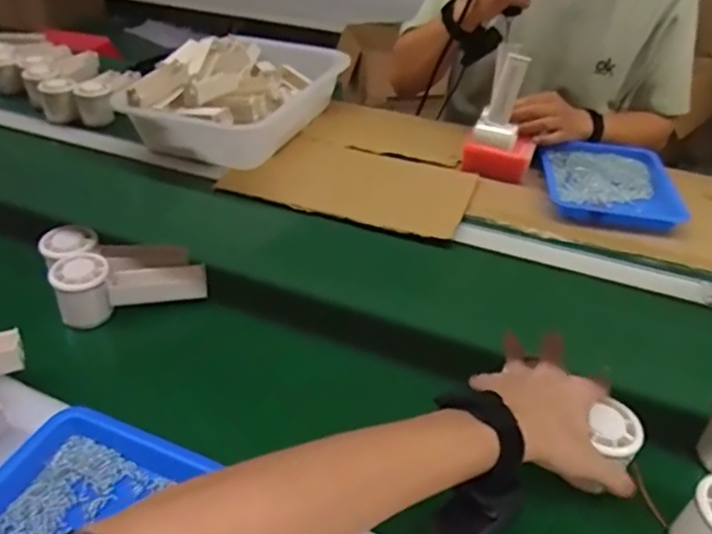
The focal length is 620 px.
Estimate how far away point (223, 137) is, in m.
0.97
